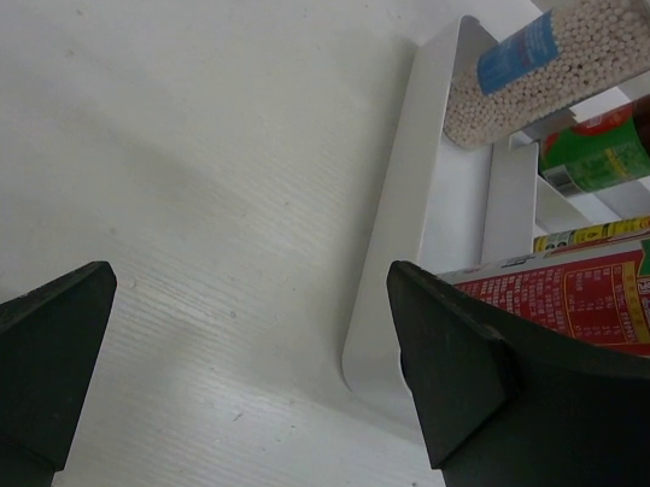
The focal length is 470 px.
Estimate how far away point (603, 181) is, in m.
0.33
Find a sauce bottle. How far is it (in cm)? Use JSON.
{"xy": [612, 150], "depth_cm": 31.6}
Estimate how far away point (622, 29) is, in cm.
24.2
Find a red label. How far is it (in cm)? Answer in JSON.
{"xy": [595, 300], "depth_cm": 16.9}
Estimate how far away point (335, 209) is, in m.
0.27
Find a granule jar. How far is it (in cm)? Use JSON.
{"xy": [595, 41], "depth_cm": 25.3}
